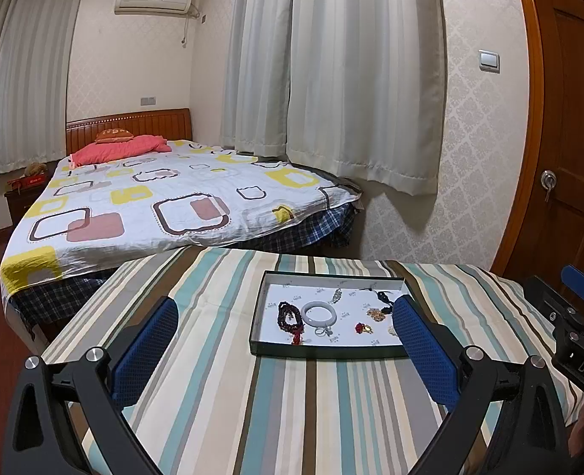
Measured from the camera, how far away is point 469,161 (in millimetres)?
824

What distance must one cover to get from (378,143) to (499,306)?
0.83 meters

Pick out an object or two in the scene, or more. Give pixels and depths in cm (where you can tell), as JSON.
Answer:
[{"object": "striped tablecloth", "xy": [286, 418], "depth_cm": 29.7}, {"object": "white bangle", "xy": [319, 314]}, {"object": "dark bead bracelet", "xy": [286, 316]}, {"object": "shallow dark-rimmed tray", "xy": [330, 353], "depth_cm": 39.1}, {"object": "bed", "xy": [150, 202], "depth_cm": 84.1}, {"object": "red brooch", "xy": [361, 327], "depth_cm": 46.9}]

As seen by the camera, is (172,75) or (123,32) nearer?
(123,32)

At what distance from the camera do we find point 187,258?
0.65m

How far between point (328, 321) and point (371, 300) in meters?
0.12

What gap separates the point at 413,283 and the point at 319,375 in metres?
0.35

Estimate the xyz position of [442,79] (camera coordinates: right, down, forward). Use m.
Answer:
(0.600, -0.614, 0.766)

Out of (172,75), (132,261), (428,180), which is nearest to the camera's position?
(132,261)

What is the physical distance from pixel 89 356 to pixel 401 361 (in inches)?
17.97

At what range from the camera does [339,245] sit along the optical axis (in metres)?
1.39

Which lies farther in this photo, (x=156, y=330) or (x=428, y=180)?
(x=428, y=180)

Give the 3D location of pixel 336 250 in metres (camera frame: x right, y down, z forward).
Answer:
(0.254, 0.075, 1.479)

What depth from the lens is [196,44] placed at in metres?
2.12

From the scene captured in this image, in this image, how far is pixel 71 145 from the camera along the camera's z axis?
1.69 m

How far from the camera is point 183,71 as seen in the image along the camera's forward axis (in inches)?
89.06

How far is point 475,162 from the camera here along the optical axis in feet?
2.64

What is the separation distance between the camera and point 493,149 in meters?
0.73
